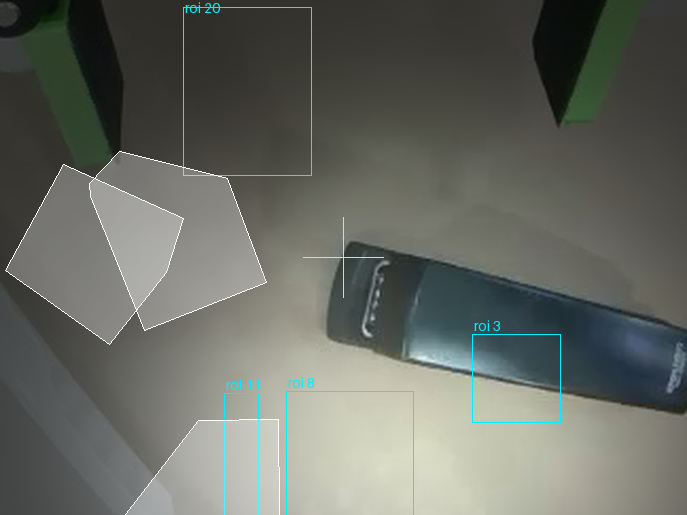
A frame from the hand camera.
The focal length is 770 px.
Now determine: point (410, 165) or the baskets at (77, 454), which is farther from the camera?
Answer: Point (410, 165) is the more distant one.
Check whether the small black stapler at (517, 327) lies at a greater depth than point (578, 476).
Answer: no
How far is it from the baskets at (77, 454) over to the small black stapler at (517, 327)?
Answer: Roughly 4.6 inches in a straight line.
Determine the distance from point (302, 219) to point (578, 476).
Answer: Estimated: 5.3 inches.
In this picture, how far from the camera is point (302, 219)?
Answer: 9.8 inches.
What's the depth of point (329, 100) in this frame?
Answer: Roughly 9.8 inches from the viewpoint.
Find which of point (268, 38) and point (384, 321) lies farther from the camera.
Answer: I'd go with point (268, 38).
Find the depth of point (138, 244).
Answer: The camera is 9.5 inches from point (138, 244).
